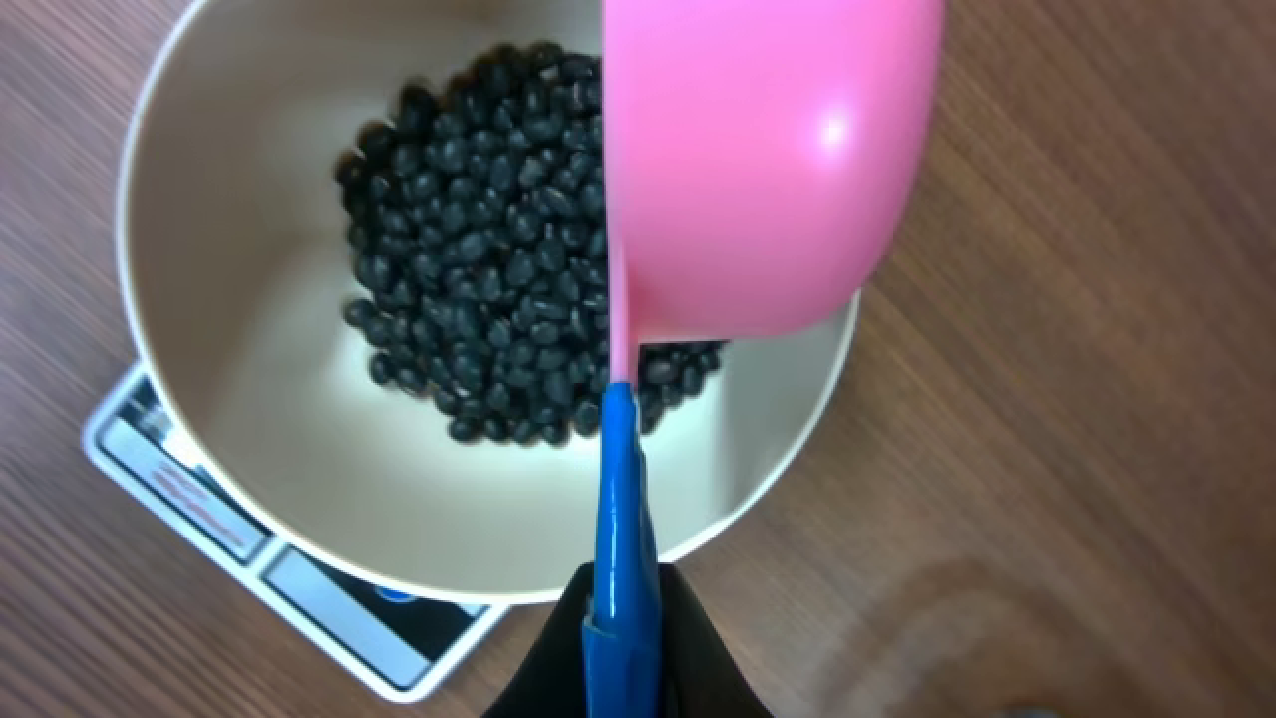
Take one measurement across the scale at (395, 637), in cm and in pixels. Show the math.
True size ≈ 15.4 cm
Opposite edges: (91, 419), (459, 661)
Apparent size = √((459 - 91)² + (661 - 419)²) = 440 px
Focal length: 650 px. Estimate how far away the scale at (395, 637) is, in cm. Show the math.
Distance = focal length × true size / apparent size = 650 × 15.4 / 440 = 22.8 cm
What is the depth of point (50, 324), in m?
0.237
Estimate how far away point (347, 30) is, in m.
0.169
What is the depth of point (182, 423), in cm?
14.3
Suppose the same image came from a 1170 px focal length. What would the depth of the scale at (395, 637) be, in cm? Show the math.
Distance = focal length × true size / apparent size = 1170 × 15.4 / 440 = 41.0 cm
